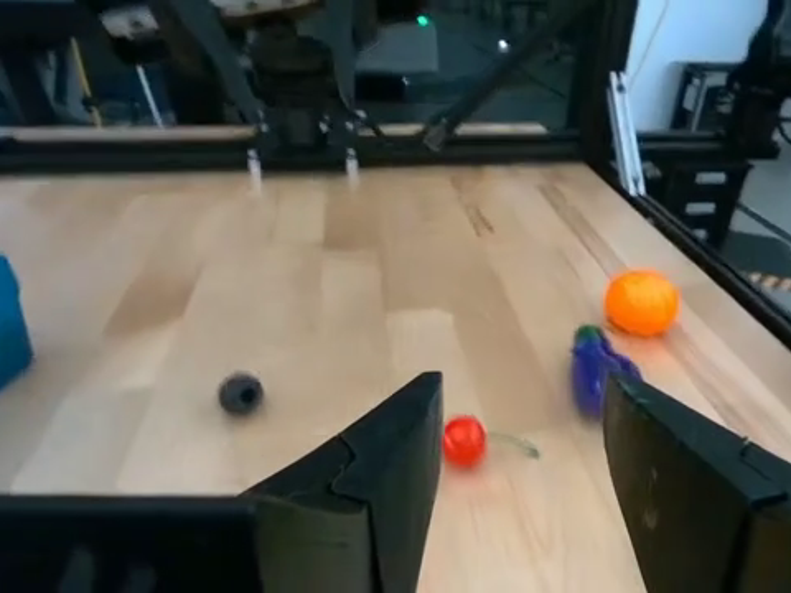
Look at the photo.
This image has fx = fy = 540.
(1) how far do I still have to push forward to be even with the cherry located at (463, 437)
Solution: Approximately 13.1 cm.
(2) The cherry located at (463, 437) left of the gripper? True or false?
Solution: true
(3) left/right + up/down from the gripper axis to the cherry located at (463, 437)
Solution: Left 1.7 cm / down 9.9 cm.
